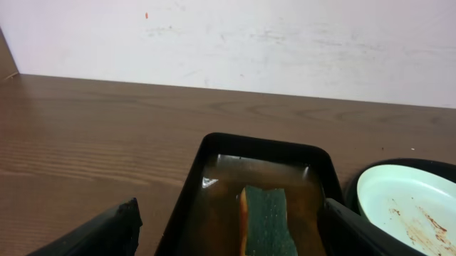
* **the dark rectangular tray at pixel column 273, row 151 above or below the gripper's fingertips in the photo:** above
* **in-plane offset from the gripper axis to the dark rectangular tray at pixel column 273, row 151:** right by 0.067 meters / down by 0.120 meters
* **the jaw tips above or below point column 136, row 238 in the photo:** above
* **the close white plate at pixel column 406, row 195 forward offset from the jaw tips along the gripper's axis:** 0.178 meters
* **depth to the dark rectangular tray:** 0.362 meters
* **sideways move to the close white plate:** right by 0.248 meters
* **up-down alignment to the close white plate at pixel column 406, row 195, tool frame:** down by 0.155 meters
